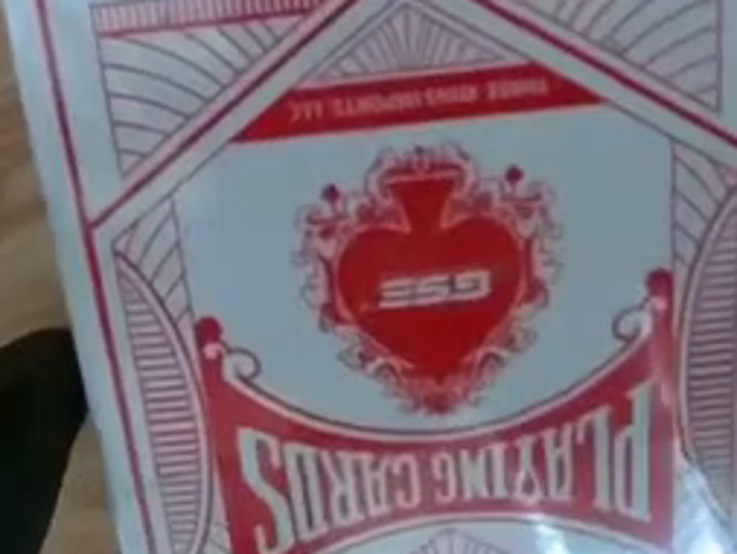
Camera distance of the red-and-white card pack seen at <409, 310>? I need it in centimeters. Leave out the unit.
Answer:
8.2
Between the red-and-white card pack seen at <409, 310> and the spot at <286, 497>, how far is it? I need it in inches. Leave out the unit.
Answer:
0.9
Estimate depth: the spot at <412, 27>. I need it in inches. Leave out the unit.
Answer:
2.8
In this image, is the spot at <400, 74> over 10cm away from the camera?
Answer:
No.
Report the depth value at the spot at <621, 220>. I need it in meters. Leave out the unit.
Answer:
0.080
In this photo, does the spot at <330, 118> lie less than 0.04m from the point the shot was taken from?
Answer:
No.
